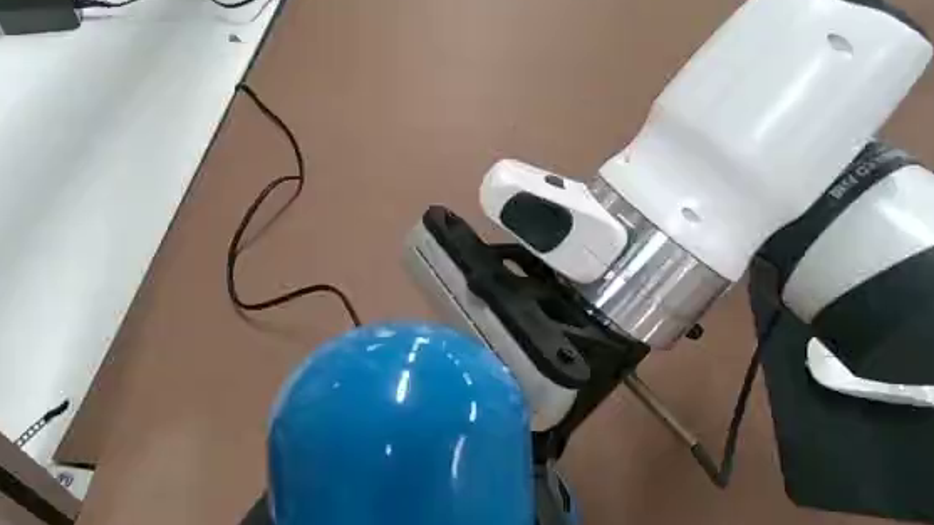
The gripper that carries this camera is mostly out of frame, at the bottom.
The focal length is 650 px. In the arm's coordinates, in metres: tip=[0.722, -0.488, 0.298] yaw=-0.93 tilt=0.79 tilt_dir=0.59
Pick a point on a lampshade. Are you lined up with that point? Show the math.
Lampshade: pixel (399, 485)
Spot straight below the gripper: (418, 503)
Offset right in the picture ~ -0.003 m
Offset up in the picture ~ -0.011 m (as if seen from straight overhead; perspective puts the point's pixel above the landing spot)
Picture right, in the arm's axes = (cos(yaw), sin(yaw)) = (cos(-0.93), sin(-0.93)) = (0.598, -0.802)
Picture up, in the arm's axes = (-sin(yaw), cos(yaw)) = (0.802, 0.598)
Move = offset right * picture right + offset up * picture up = -0.003 * (0.598, -0.802) + (-0.011) * (0.802, 0.598) = (-0.011, -0.004) m
Target = tip + move = (0.722, -0.488) + (-0.011, -0.004) = (0.711, -0.492) m
Length of the move = sqrt((-0.011)**2 + (-0.004)**2) = 0.012 m
Lined up (within 0.02 m)? 0.012 < 0.02, so yes
